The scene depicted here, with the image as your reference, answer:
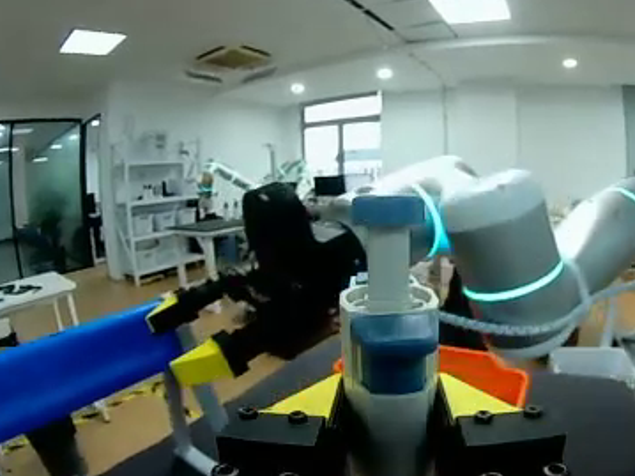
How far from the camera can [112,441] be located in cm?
145.6

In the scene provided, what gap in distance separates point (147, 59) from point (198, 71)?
2.816 ft

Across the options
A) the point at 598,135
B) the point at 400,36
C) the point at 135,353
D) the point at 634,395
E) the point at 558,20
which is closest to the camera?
the point at 135,353

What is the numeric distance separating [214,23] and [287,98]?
9.870 feet

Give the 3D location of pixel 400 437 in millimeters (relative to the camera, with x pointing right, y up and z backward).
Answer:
(21, -56, -93)

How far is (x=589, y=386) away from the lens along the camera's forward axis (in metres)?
0.525

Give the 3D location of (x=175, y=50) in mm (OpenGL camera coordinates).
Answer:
(-1599, 1960, -3473)

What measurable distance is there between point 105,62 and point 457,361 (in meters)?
4.460

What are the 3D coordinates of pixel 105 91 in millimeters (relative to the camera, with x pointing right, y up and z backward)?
(-2919, 1891, -4163)

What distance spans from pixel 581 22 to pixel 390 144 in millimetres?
3494

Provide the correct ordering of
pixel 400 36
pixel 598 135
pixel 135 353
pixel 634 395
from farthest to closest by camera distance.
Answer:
pixel 598 135
pixel 400 36
pixel 634 395
pixel 135 353

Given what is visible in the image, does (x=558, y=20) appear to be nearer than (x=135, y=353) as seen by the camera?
No

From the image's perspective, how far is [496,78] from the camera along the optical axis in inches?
173.59

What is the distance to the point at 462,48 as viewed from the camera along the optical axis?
341.4 centimetres

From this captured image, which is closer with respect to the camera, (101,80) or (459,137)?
(101,80)

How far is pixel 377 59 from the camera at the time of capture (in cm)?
398.5

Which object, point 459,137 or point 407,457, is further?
point 459,137

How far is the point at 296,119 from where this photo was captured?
6.685 m

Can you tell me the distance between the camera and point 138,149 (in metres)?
4.348

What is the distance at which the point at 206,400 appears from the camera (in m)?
0.375

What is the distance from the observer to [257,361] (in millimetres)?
2334

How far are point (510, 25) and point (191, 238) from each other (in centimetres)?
471.5

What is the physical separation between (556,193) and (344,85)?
3381 millimetres
